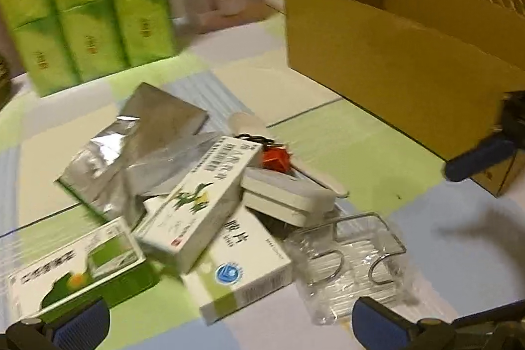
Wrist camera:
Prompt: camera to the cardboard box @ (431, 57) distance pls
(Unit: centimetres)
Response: 28.3

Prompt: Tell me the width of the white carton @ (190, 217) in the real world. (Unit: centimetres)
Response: 4.4

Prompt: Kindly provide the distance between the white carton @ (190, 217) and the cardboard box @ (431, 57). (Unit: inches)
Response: 10.0

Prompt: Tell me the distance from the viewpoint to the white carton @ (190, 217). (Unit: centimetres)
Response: 25.2

